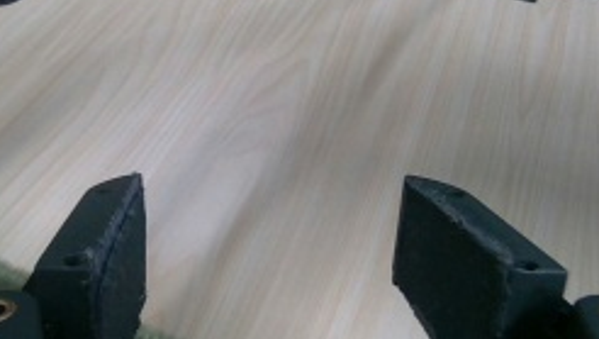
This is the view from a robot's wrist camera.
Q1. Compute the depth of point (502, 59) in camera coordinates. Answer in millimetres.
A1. Roughly 472 mm

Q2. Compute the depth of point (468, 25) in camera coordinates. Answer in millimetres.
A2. Roughly 495 mm

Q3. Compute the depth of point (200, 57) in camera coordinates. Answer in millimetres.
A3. Roughly 424 mm

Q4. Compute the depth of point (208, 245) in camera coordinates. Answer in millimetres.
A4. Roughly 320 mm

